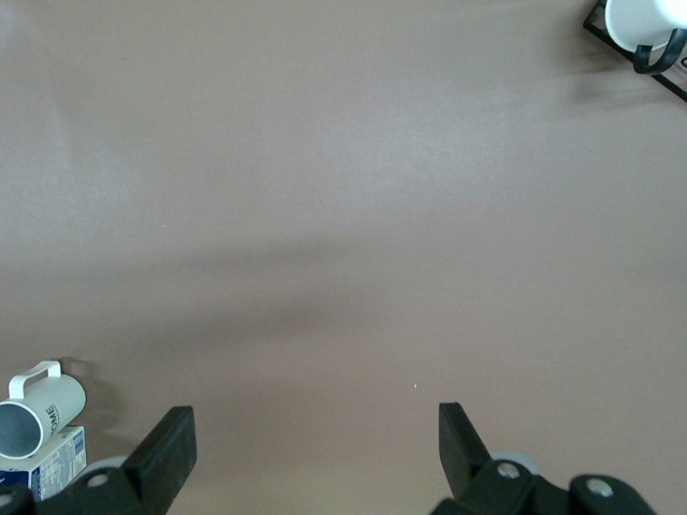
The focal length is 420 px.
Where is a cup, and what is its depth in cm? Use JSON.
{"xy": [37, 410], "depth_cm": 54.4}
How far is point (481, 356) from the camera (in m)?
0.622
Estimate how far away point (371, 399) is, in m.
0.640
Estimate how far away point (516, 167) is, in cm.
57.3
